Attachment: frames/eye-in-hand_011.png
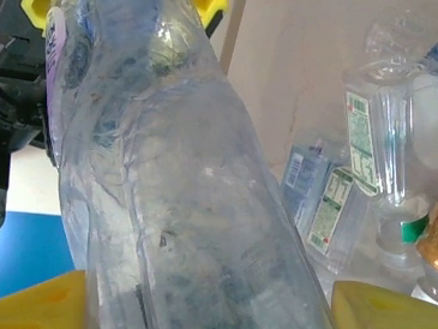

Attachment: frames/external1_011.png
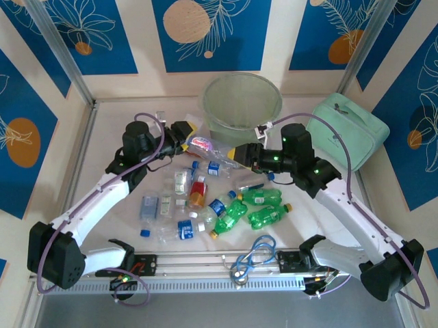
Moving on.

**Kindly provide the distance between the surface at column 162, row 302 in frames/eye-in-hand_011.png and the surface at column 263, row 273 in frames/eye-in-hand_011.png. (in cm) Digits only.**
1.8

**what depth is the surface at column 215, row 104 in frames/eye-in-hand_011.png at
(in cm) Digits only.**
9.8

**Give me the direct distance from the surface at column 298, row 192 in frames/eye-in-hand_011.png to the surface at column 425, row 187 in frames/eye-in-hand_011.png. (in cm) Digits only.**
13.2

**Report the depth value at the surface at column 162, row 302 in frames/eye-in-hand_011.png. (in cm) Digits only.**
7.9

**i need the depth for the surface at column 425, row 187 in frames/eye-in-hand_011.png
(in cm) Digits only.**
34.0

